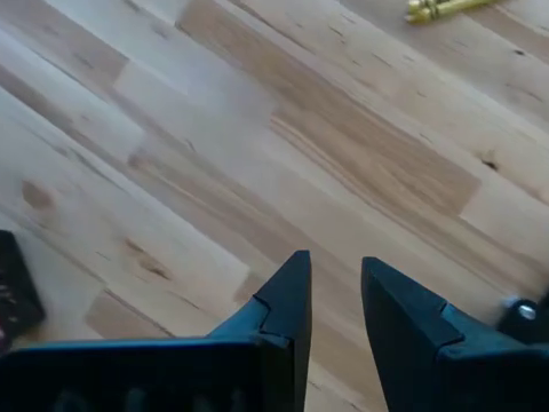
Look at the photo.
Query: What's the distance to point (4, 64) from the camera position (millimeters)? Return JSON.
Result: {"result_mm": 365}
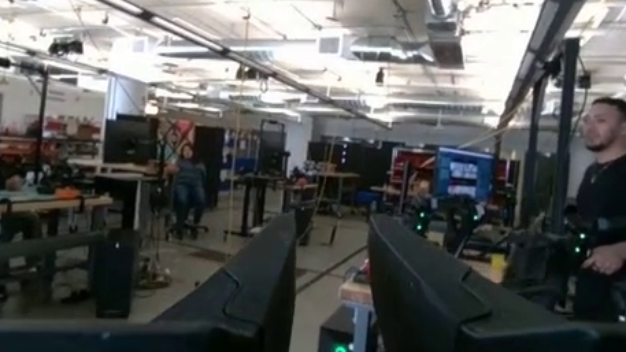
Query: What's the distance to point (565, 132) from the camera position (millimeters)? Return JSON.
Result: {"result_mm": 1700}
